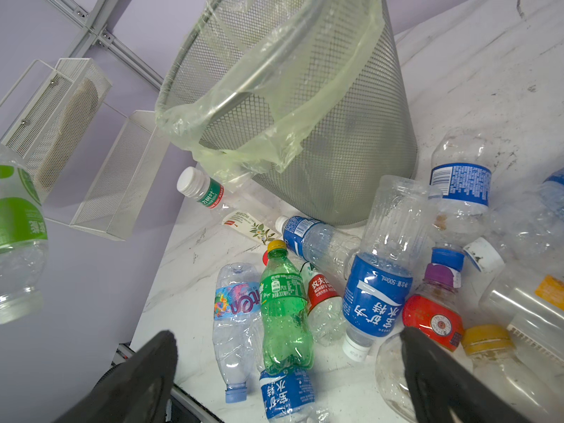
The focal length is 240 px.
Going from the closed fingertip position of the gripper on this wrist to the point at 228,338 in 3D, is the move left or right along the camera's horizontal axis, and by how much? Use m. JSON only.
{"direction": "left", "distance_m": 0.086}

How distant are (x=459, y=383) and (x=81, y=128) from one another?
70.5cm

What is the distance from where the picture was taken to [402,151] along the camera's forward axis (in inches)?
11.85

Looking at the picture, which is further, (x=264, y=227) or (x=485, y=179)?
(x=264, y=227)

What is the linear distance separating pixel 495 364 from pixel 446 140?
225mm

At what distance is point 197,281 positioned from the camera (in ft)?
1.90

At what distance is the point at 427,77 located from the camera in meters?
0.40

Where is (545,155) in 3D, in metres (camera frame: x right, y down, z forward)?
(0.304, -0.060, 0.267)

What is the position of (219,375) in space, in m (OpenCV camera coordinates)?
(-0.113, 0.275, 0.437)

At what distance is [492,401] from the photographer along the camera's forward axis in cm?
5.8

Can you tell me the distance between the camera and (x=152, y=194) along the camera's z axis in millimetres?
758

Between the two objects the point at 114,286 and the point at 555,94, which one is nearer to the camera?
the point at 555,94

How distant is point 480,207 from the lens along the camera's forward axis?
0.835 feet

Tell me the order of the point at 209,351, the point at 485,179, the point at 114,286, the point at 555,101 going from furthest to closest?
1. the point at 114,286
2. the point at 209,351
3. the point at 555,101
4. the point at 485,179

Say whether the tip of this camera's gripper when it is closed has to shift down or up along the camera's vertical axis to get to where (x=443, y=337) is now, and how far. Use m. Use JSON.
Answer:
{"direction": "down", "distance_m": 0.064}

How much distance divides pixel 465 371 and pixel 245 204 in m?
0.36

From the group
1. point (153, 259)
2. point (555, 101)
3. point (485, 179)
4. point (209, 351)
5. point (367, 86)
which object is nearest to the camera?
point (367, 86)

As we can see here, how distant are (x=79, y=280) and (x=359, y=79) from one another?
2.506 feet

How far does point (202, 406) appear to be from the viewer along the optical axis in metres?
0.44

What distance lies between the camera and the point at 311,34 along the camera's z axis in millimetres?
144

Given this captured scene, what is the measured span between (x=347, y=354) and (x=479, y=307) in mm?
149

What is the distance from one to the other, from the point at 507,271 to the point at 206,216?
2.017ft

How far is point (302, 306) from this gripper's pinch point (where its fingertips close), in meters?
0.23

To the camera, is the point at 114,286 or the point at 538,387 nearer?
the point at 538,387

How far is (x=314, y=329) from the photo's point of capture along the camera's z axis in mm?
302

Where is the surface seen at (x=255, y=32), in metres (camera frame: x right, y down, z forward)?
(-0.038, -0.243, 0.339)

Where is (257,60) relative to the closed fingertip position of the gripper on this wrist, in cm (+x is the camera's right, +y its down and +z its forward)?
(-1.6, -13.5, 5.0)
